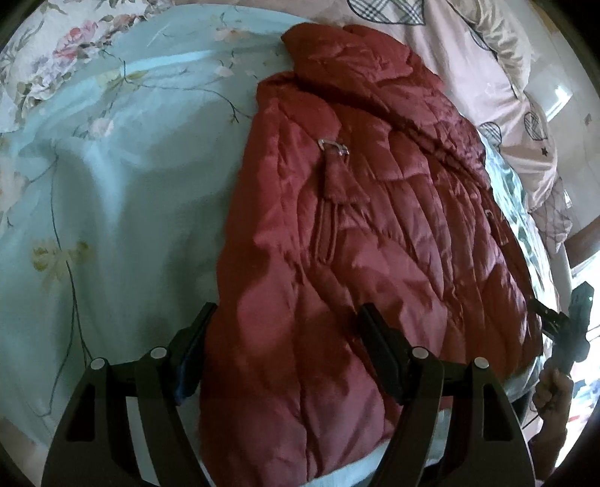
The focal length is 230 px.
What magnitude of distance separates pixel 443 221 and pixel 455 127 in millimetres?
204

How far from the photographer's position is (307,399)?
8.2cm

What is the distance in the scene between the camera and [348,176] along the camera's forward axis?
6.85 inches

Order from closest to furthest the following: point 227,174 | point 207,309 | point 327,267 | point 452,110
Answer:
point 207,309 → point 327,267 → point 227,174 → point 452,110

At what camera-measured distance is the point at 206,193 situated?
0.16 metres

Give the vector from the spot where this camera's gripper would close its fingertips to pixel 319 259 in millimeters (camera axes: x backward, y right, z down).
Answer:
(-2, 17, -26)

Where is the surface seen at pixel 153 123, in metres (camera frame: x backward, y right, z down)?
(-0.167, -0.127, -0.114)

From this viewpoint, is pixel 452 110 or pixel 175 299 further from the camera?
pixel 452 110

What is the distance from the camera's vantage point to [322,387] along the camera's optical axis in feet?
0.28

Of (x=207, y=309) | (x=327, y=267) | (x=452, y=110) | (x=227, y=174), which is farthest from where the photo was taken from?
(x=452, y=110)

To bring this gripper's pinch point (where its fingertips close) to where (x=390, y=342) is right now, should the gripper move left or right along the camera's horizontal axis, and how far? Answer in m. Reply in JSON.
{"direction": "right", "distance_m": 0.039}

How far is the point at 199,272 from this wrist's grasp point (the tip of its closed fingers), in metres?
0.06

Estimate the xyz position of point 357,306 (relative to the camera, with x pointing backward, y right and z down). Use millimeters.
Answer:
(-120, 36, 34)

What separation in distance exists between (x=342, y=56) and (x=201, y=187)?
0.24 m

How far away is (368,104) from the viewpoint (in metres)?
0.22

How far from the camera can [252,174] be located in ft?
0.42

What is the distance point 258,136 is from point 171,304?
0.420 feet

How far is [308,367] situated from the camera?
92 millimetres

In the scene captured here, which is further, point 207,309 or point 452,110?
point 452,110

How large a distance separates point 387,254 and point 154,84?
0.30m

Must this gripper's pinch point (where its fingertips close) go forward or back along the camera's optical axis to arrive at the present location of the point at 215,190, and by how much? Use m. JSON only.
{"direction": "forward", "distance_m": 0.035}

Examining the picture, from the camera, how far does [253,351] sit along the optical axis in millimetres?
81

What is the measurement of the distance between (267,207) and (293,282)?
0.04 metres

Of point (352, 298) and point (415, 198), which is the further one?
point (415, 198)

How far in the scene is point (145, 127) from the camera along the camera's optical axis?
16.2 cm

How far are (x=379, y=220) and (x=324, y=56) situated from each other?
0.22 m

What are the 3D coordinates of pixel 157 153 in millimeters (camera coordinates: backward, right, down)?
(-159, -110, -76)
